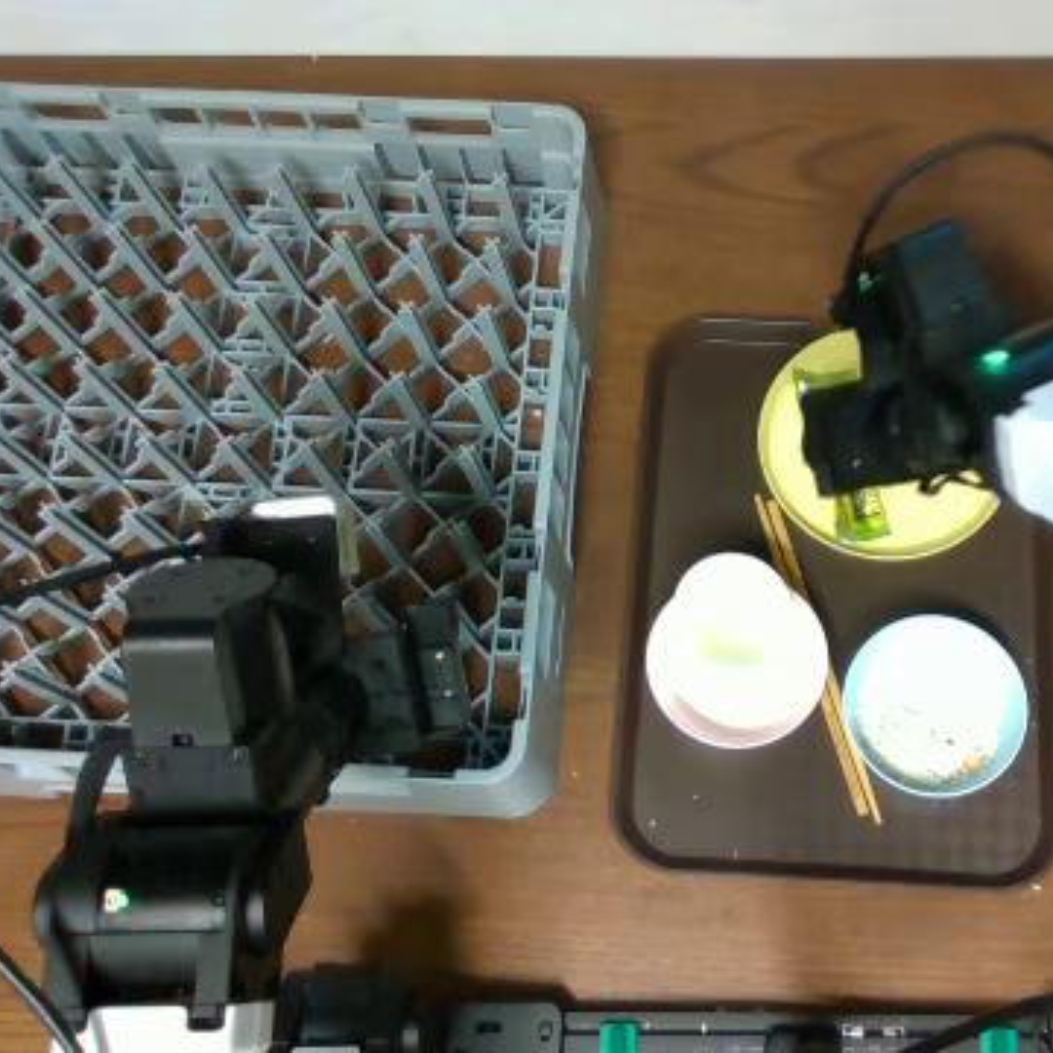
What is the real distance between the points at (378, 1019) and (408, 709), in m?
0.172
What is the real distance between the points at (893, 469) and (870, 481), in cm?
1.7
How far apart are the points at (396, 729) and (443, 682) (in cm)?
3.2
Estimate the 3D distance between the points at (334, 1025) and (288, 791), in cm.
19.3
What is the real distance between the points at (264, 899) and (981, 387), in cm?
37.6
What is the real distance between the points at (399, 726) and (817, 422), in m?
0.316
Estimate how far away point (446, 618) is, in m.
0.651
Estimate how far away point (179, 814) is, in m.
0.523
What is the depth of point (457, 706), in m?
0.661
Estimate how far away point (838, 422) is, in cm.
79.5
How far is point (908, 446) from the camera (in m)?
0.762
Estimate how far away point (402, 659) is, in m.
0.631
